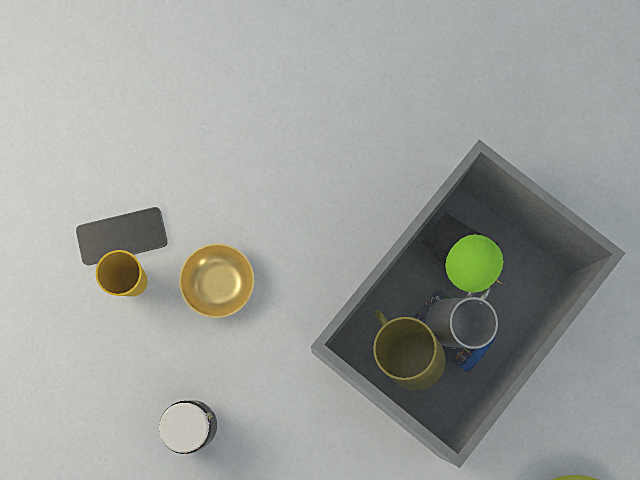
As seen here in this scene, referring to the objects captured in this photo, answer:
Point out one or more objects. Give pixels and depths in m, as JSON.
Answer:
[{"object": "phone", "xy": [122, 234], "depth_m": 1.536}, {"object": "bowl", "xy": [216, 280], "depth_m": 1.528}]

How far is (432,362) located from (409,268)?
0.886 ft

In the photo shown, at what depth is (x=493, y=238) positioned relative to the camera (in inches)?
60.72

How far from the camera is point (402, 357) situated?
4.614ft

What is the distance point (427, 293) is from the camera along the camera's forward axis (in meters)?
1.527

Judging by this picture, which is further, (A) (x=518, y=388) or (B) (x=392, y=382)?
(B) (x=392, y=382)

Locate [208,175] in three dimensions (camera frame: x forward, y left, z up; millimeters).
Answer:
(1561, 185, 107)

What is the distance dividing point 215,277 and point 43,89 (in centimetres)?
43.5

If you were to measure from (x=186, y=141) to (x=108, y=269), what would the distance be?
25.8 centimetres

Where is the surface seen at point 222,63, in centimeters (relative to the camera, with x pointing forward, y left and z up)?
(159.2, 16.5, 29.9)

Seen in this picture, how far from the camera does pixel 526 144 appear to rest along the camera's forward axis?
1.571 m

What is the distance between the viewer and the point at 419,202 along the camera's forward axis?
1.555m

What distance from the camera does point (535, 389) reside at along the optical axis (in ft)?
4.941

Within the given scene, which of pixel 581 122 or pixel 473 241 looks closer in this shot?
pixel 473 241

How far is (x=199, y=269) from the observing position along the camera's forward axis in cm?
152.7

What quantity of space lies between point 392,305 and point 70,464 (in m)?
0.570

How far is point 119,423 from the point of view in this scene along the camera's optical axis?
149.5 cm
